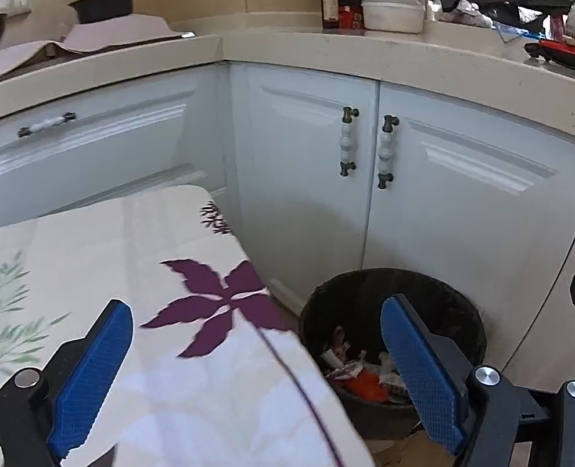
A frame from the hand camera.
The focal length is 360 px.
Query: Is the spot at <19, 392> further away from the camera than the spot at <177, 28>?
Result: nope
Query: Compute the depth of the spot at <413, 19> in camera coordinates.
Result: 78.2 cm
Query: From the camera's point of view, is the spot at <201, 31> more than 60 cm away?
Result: yep
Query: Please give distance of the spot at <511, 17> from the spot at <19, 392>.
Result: 105.9 cm
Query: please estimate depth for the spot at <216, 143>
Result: 82.2 cm
